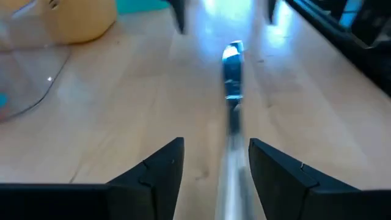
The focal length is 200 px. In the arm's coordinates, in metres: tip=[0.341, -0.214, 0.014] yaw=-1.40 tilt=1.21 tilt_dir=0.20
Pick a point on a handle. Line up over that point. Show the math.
Handle: at (234, 152)
Going straight down, the gripper lands at: (215, 170)
Gap right in the picture ≈ 0.013 m
Gap up in the picture ≈ 0.013 m
Picture right, in the arm's axes = (cos(yaw), sin(yaw)) = (cos(-1.40), sin(-1.40)) = (0.170, -0.985)
Picture up, in the arm's axes = (-sin(yaw), cos(yaw)) = (0.985, 0.170)
Move = gap right × picture right + gap up × picture up = 0.013 × (0.170, -0.985) + 0.013 × (0.985, 0.170) = (0.015, -0.011) m
Goal = tip + move = (0.341, -0.214) + (0.015, -0.011) = (0.356, -0.225) m
Distance to move = √(0.015² + (-0.011)²) = 0.019 m
Lined up before the move (within 0.02 m)? 0.019 < 0.02, so yes
